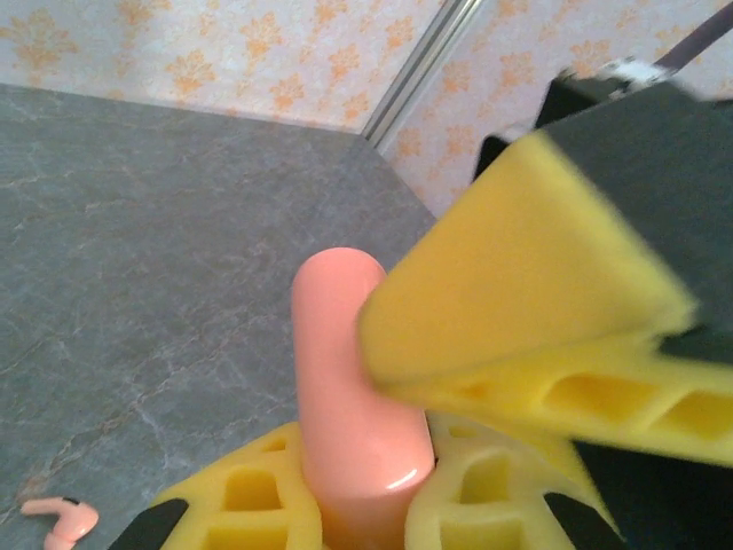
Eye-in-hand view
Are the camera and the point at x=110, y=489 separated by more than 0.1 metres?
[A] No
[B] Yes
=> [B]
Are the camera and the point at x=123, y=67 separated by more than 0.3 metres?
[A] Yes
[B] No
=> [A]
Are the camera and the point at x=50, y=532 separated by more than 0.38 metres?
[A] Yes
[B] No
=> [B]
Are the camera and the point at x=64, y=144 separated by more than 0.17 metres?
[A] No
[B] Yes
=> [B]
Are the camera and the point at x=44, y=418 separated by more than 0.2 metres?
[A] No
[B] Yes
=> [B]
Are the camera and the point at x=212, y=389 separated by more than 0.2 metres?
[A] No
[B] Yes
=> [B]
